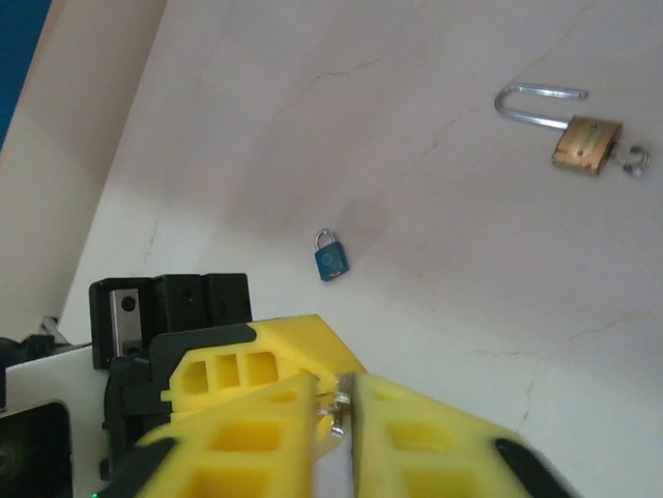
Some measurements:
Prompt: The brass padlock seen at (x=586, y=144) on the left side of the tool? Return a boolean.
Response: false

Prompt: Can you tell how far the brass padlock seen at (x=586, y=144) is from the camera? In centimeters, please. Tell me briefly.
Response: 22.8 cm.

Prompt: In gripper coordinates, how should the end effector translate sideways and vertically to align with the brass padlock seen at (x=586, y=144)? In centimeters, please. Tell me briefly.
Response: The gripper should go 14.3 cm right and 2.2 cm up.

